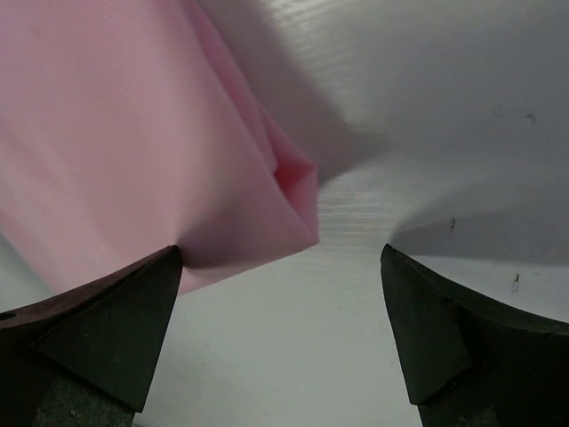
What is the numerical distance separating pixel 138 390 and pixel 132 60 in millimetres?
118

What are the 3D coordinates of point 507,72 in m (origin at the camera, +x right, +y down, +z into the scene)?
(0.061, -0.039, 0.098)

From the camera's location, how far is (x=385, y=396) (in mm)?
224

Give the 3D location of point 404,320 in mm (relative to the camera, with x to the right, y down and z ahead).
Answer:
(38, 37, 118)

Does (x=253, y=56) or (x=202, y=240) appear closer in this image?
(x=253, y=56)

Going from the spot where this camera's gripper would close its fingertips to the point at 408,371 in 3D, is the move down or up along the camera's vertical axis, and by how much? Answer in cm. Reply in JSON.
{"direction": "down", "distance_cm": 3.4}

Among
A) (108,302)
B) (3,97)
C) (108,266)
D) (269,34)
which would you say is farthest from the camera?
(108,266)

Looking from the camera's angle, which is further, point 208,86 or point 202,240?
point 202,240

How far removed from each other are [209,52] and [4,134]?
6.34 inches

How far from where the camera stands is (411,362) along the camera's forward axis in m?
0.111

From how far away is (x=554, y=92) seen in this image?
0.316 feet

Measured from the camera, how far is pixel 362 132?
125 mm

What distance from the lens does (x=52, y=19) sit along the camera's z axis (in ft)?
0.465

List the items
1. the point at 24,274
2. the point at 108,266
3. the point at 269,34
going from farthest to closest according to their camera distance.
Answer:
the point at 24,274 > the point at 108,266 > the point at 269,34

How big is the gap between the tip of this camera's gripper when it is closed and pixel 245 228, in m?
0.020

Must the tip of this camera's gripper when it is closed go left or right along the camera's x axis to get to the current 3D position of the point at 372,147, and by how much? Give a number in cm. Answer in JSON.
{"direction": "right", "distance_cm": 3.5}

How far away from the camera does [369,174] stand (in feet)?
0.438

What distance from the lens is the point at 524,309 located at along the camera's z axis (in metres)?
0.143

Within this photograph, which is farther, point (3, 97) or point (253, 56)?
point (3, 97)

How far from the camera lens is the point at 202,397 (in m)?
0.362

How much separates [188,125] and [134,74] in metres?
0.033

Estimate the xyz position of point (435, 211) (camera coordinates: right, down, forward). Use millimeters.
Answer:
(54, 0, 132)

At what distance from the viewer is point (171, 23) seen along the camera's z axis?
0.116 meters

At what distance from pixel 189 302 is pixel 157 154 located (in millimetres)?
132

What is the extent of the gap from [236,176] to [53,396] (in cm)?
8.3

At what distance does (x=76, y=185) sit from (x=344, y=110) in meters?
0.162

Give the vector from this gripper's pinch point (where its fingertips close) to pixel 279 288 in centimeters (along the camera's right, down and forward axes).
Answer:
(-0.2, 2.5, 4.8)
